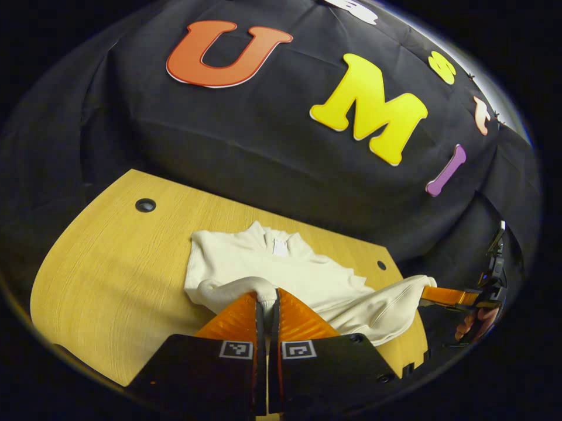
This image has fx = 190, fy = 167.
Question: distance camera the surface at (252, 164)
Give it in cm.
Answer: 47.9

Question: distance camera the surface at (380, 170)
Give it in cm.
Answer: 52.2

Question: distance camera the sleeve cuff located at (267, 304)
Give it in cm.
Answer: 11.4

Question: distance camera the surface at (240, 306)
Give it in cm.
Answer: 10.7

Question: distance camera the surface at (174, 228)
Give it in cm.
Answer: 42.0

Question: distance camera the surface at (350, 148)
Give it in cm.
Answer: 47.0

